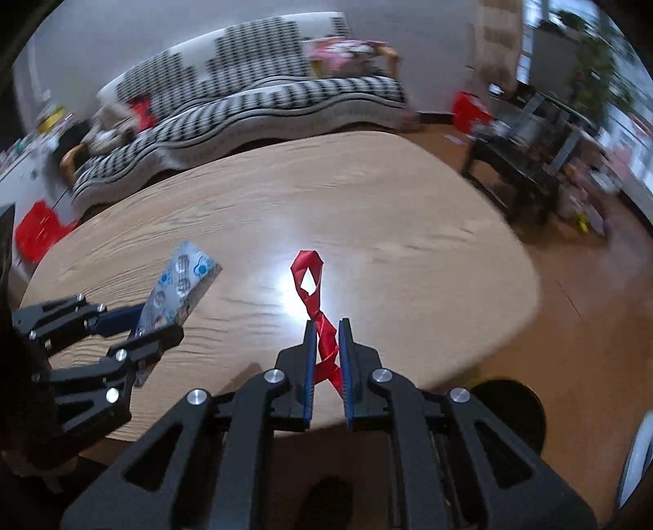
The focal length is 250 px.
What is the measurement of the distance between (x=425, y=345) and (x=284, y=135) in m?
0.903

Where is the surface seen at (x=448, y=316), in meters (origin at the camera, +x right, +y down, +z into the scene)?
(0.114, 0.046, 0.214)

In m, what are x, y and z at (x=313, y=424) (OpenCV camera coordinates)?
(-0.011, 0.122, 0.166)

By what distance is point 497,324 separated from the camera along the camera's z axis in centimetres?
20.0

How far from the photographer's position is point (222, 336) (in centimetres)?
22.1

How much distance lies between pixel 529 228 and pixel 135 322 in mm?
1314

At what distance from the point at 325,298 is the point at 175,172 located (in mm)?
920

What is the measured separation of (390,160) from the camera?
0.409m

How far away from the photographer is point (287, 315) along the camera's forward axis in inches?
9.11

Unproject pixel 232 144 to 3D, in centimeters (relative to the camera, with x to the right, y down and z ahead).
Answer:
(-36.1, -46.6, 82.1)

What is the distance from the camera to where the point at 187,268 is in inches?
5.85

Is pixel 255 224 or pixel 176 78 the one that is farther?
pixel 176 78

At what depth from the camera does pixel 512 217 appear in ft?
2.685

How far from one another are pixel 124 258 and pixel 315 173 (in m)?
0.355

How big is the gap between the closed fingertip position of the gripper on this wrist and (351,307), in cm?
10.4

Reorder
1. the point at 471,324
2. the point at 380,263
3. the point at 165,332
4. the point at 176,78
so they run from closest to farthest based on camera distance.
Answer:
the point at 165,332
the point at 471,324
the point at 380,263
the point at 176,78

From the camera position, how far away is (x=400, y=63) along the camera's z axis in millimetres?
1284

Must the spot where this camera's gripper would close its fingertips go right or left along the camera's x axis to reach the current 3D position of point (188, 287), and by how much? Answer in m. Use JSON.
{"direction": "left", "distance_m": 0.092}

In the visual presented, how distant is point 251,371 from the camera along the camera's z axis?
0.197 meters

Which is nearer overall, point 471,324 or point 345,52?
point 471,324

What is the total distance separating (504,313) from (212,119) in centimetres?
103.0

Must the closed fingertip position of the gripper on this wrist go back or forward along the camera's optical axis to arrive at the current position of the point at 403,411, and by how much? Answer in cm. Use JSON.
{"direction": "back", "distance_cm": 7.0}

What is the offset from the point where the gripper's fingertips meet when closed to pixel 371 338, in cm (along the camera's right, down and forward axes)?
(3.6, 2.6, 8.0)

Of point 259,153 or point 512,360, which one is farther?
point 512,360

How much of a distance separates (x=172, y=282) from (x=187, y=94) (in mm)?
1418

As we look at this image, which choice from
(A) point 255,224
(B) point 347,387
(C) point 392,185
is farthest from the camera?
(C) point 392,185

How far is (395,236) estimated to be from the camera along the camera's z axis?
285 millimetres
